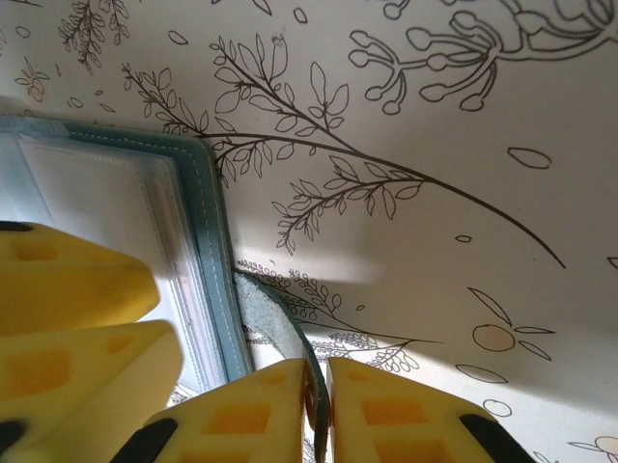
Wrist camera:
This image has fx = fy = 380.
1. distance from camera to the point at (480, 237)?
From where the picture was taken, the point at (480, 237) is about 7.4 centimeters away.
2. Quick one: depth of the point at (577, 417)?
The distance between the lens and the point at (577, 417) is 8.3 centimeters.
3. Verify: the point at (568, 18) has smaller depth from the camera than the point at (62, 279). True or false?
true
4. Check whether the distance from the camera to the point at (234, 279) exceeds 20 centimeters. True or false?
false
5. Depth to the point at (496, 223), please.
The camera sees the point at (496, 223) at a depth of 7.1 centimeters.
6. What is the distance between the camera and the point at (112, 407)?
From where the picture was taken, the point at (112, 407) is about 6.8 centimeters away.
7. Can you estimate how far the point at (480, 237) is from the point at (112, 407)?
The point at (112, 407) and the point at (480, 237) sit about 7.6 centimeters from each other.
